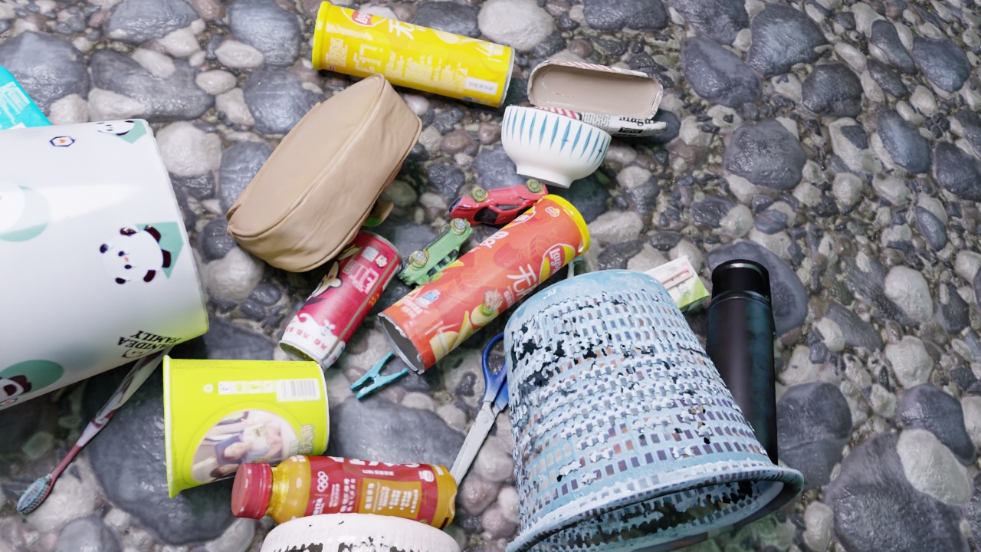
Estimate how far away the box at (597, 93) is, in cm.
80.3
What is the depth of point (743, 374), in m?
0.66
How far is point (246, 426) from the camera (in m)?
0.52
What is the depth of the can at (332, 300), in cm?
65.8
